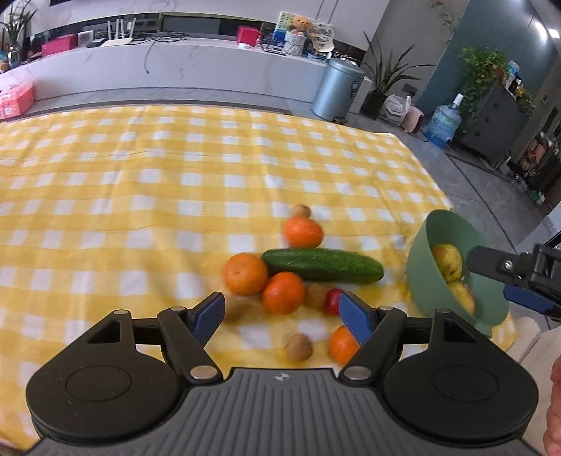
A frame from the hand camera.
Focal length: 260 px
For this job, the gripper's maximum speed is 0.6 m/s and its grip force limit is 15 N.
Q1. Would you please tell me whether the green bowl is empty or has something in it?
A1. The green bowl has some yellowish, rounded items in it.

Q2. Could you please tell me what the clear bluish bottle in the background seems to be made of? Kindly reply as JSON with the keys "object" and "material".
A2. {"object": "bottle", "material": "plastic"}

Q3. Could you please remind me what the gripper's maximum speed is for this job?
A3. The gripper's maximum speed for this job is 0.6 m/s.

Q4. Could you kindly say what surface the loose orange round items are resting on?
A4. A yellow and white checked cloth

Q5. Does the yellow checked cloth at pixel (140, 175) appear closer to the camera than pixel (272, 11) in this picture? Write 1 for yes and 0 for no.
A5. 1

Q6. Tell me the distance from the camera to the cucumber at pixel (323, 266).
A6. about 278 mm

